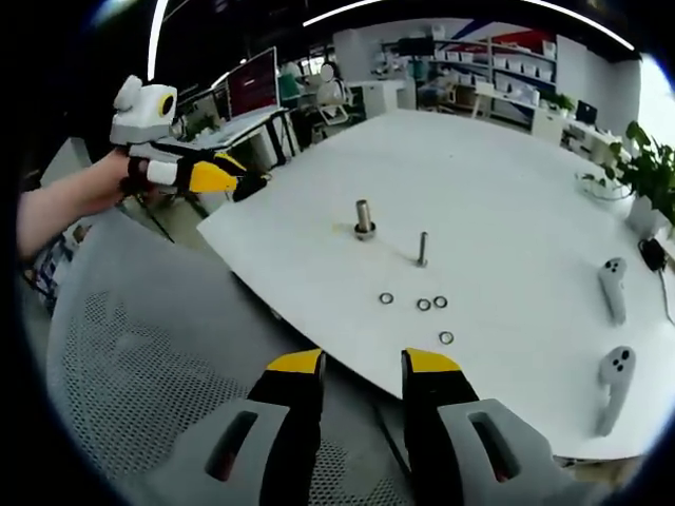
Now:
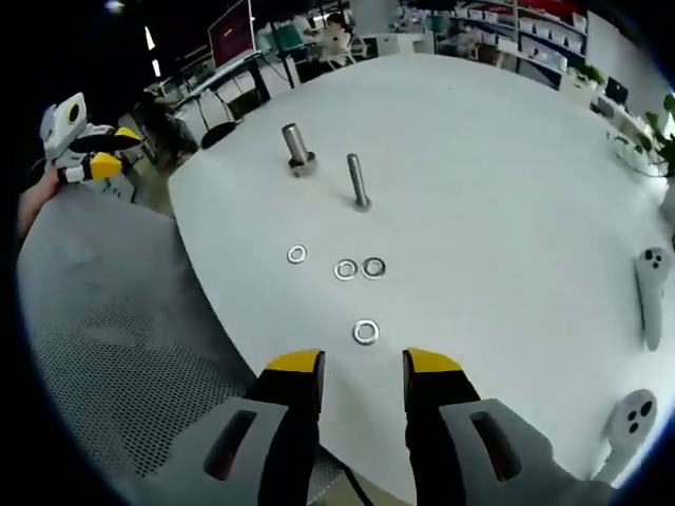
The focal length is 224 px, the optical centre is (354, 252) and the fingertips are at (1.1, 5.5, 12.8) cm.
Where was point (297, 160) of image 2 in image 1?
[362, 228]
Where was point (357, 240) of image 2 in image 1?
[424, 287]
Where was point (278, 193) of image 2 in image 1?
[349, 253]
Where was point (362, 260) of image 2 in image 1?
[432, 298]
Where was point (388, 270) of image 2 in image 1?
[449, 303]
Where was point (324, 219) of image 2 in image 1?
[396, 274]
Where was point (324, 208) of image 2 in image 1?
[392, 266]
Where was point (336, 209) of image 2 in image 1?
[402, 266]
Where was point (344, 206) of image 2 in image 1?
[407, 264]
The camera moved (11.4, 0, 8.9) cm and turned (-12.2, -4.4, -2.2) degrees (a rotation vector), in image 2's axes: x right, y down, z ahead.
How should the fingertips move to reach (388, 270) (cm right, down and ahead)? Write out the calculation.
Same point in image 1: (449, 303)
Lens distortion: too large to triangulate
Depth ≈ 17.5 cm
Right of the camera = (x - centre x) × depth / focal length = (388 - 354) × 17.5 / 224 = 2.7 cm
Down from the camera = (y - centre y) × depth / focal length = (270 - 252) × 17.5 / 224 = 1.4 cm
From the fingertips = (right, down, depth) - fingertips = (2.7, 1.4, 17.5) - (1.1, 5.5, 12.8) = (1.6, -4.1, 4.7) cm
Between the fingers? no
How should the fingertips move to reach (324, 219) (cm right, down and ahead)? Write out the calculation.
Same point in image 1: (396, 274)
Lens distortion: small
Corrected for the turn = (396, 274) rotated by (12.2, 4.4, 2.2) degrees = (414, 228)
Disparity in x = 414 - 324 = 90 px
Pixels from centre = 414 - 354 = 60 px
Depth = (focal length × move right - pixels from centre × move ahead) / disparity = (224 × 11.4 - 60 × 8.9) / 90 = (2553.6 - 534) / 90 = 2019.6 / 90 = 22.4 cm
Right of the camera = (x - centre x) × depth / focal length = (324 - 354) × 22.4 / 224 = -3.0 cm
Down from the camera = (y - centre y) × depth / focal length = (219 - 252) × 22.4 / 224 = -3.3 cm
From the fingertips = (right, down, depth) - fingertips = (-3.0, -3.3, 22.4) - (1.1, 5.5, 12.8) = (-4.1, -8.8, 9.6) cm
Between the fingers? no
